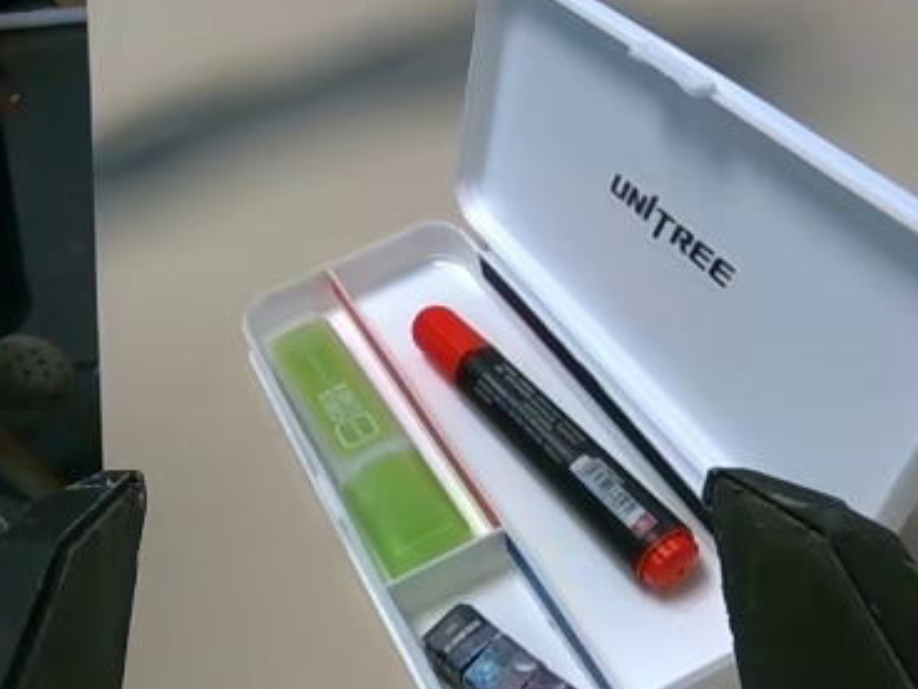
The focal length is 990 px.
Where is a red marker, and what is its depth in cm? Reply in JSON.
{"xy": [645, 536], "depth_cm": 24.8}
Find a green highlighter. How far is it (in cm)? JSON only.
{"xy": [406, 518], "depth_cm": 28.2}
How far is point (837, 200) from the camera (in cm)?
20.1
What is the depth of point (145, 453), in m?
0.343
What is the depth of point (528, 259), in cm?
33.3
